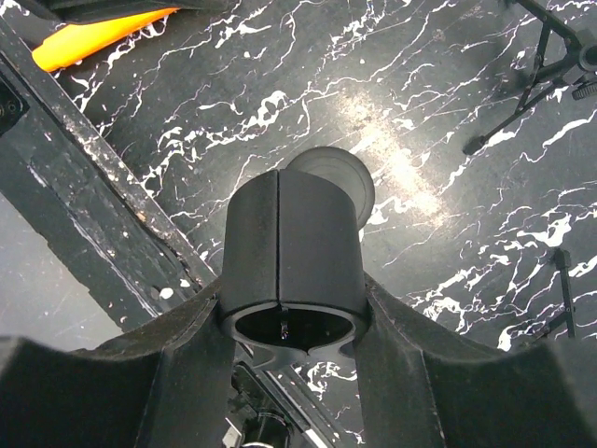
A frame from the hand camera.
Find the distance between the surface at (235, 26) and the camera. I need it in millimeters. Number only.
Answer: 397
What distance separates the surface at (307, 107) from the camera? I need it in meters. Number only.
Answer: 0.407
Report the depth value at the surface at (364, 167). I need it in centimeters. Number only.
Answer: 40.6
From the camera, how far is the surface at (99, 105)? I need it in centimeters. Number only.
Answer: 43.0
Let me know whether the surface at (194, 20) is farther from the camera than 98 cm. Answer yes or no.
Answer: no
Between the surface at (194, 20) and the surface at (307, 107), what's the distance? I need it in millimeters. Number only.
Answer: 157
